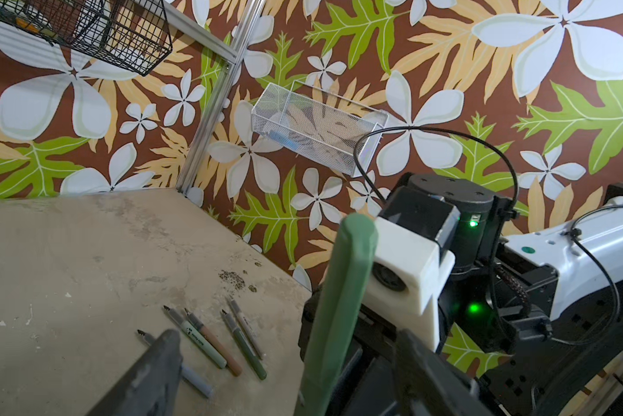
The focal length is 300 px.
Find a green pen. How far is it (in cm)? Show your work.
Location: (234, 329)
Edge pixels: (222, 309), (264, 378)
Apparent size = √((264 - 222)² + (378 - 309)²) = 81 px
True size ≈ 12.2 cm
Depth = focal length × true size / apparent size = 300 × 12.2 / 81 = 45.2 cm
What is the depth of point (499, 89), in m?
0.600
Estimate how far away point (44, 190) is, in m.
0.573
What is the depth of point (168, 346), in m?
0.085
